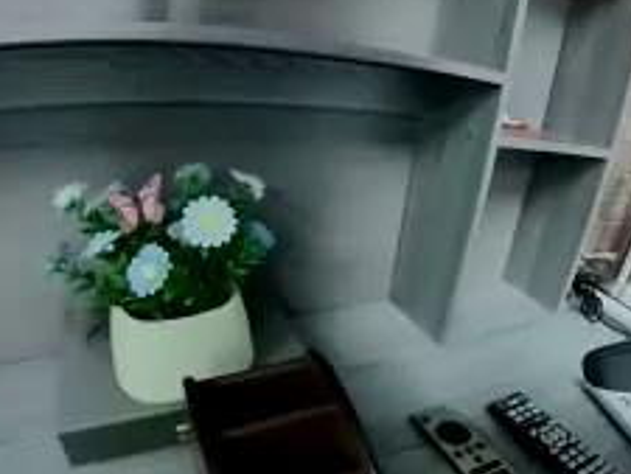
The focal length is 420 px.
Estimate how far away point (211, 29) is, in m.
0.252
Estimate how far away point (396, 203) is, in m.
0.575
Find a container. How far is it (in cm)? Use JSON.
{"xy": [281, 430], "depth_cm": 26.7}
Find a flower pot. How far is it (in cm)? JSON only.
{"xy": [175, 343], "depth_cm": 31.8}
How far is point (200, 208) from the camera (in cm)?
26.6
